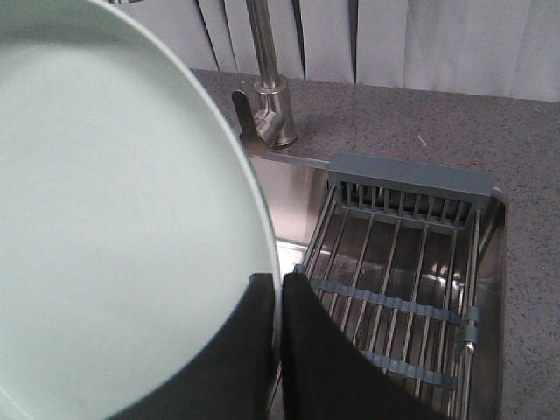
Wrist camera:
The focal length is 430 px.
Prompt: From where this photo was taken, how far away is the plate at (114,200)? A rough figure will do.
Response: 16 cm

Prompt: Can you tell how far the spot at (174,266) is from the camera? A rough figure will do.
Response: 16 cm

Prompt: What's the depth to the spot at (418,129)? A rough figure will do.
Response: 59 cm

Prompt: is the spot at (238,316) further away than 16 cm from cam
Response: No

